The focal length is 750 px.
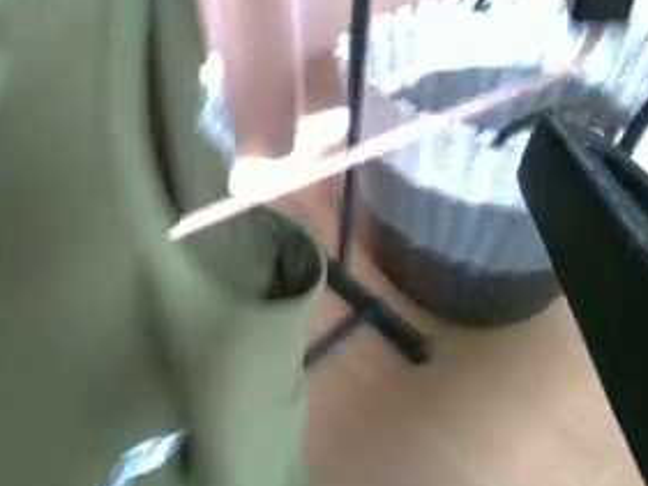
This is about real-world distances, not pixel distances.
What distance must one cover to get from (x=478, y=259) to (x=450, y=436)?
11.71 inches

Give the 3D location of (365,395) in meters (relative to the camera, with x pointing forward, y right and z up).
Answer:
(1.335, 0.062, -0.255)

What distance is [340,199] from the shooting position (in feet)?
4.811

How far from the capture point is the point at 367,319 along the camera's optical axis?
54.92 inches

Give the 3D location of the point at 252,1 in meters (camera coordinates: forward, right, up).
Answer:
(1.102, -0.109, 0.365)

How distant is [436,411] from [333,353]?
19.5cm

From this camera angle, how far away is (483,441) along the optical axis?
4.361 feet

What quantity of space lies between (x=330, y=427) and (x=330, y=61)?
0.627m

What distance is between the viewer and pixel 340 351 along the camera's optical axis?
54.13 inches

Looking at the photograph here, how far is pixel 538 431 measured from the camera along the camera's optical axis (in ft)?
4.441

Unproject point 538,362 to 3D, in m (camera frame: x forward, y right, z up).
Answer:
(1.430, 0.366, -0.206)

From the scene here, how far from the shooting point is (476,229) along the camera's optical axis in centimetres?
125.9

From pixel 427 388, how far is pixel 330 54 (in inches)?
23.78

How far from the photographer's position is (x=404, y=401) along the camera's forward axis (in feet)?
4.405

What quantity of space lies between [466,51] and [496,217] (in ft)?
0.909

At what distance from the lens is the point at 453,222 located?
1268mm

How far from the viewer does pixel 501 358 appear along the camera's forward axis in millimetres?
1428
